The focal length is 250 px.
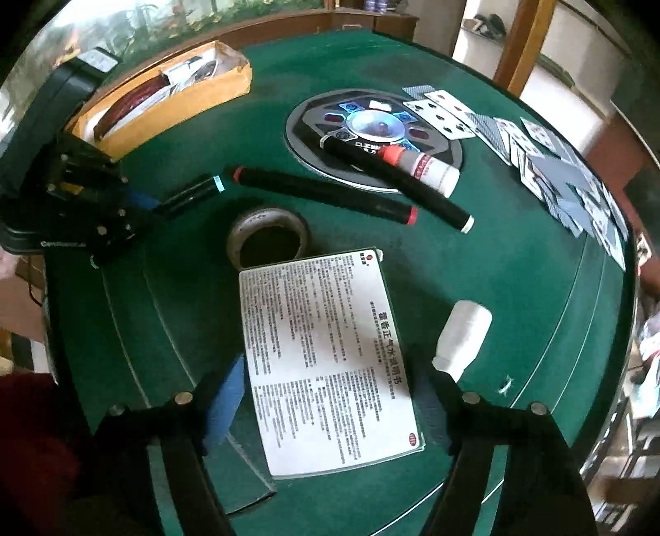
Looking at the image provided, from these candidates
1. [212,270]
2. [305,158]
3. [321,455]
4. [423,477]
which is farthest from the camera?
[305,158]

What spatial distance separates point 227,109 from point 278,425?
339 millimetres

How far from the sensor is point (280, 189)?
19.2 cm

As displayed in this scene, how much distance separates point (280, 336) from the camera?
11.4 centimetres

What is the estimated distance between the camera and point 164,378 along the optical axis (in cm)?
14.1

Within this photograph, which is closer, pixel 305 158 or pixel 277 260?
pixel 277 260

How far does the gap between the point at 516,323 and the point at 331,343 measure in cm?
15.1

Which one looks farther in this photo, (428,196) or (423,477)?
(428,196)

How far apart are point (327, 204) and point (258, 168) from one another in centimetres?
7.7

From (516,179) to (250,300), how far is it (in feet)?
0.982

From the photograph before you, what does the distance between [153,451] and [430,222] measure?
27.6 cm

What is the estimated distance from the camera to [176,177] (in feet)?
0.685

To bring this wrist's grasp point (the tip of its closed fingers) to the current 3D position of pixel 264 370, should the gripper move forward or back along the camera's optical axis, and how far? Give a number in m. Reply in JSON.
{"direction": "back", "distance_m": 0.021}

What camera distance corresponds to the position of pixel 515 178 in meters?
0.217

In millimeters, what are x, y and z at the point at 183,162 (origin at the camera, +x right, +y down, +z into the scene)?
(-152, -123, 217)

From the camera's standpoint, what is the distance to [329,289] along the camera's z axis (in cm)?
12.1

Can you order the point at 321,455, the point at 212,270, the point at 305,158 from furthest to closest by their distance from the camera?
the point at 305,158, the point at 212,270, the point at 321,455

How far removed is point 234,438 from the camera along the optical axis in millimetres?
129

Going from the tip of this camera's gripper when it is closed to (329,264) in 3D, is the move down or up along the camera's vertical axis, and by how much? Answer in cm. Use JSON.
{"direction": "up", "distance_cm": 4.4}

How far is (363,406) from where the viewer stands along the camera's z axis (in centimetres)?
10.0

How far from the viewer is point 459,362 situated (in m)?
0.126

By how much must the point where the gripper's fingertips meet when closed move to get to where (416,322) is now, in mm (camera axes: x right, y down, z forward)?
(57, -8, 29)

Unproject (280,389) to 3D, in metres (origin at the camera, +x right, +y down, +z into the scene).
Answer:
(-0.021, 0.049, 0.104)

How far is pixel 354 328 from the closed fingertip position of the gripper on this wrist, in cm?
2.4

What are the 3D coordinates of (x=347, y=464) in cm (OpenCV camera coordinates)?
(0.9, 8.0, 8.9)

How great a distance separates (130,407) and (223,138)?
0.270 m

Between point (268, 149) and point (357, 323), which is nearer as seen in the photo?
point (357, 323)
